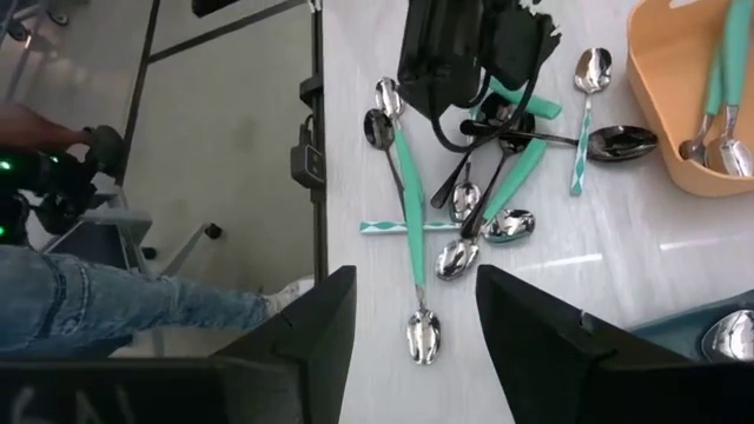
<question>Slicing the image top to bottom at a point between the utensil located at (595, 63) and the silverware located at (378, 125), would the utensil located at (595, 63) be in the right or left half?
A. right B. left</question>
<answer>A</answer>
<question>If your gaze crosses the photo side to side and lands on the silverware located at (378, 125) later than the utensil located at (595, 63), which edge is it heading toward, right or left?
A. right B. left</question>
<answer>B</answer>
